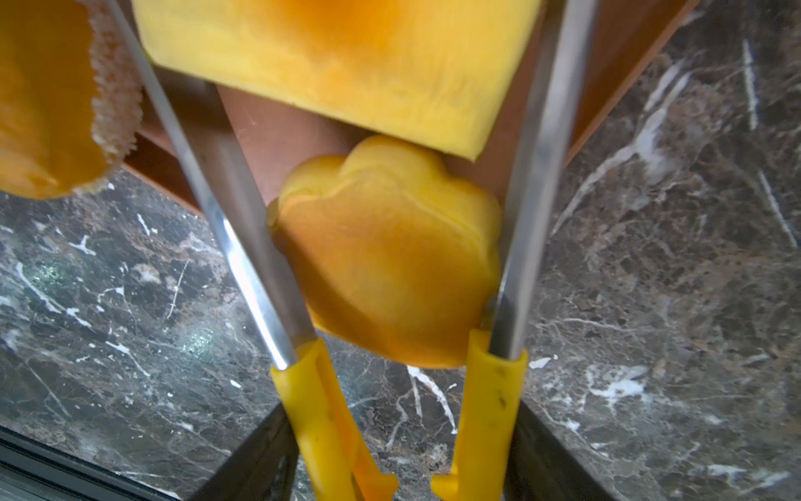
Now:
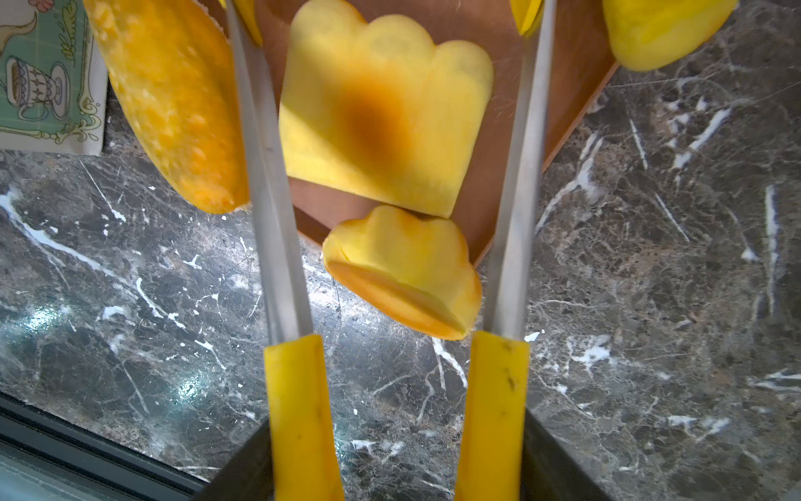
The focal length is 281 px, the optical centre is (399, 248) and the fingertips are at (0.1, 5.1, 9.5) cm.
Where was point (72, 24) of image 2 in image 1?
out of view
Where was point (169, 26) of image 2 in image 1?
out of view
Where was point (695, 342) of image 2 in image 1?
[769, 382]
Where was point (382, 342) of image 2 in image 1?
[340, 358]
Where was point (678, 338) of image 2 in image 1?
[744, 376]
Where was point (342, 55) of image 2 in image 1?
out of view
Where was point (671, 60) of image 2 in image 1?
out of view
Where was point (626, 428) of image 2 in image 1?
[650, 474]
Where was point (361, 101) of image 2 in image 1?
out of view
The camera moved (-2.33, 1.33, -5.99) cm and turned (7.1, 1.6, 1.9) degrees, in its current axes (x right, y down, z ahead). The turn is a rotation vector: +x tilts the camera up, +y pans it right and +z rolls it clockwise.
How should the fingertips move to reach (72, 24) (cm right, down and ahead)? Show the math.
Match in image 1: out of view, so can't triangulate
Estimated depth ≈ 15.5 cm
Right of the camera ≈ -18.1 cm
Down from the camera ≈ -11.6 cm
From the fingertips = (right, down, depth) - fingertips = (-18.1, -11.6, 15.5) - (0.1, 5.1, 9.5) = (-18.2, -16.7, 6.0) cm
Is that point where the fingertips would close? no
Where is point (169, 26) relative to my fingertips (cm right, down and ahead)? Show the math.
Match in image 1: out of view, so can't triangulate
Estimated depth ≈ 12.0 cm
Right of the camera ≈ -9.9 cm
Down from the camera ≈ -8.9 cm
From the fingertips = (right, down, depth) - fingertips = (-9.9, -8.9, 12.0) - (0.1, 5.1, 9.5) = (-10.0, -14.0, 2.5) cm
Is that point where the fingertips would close? no
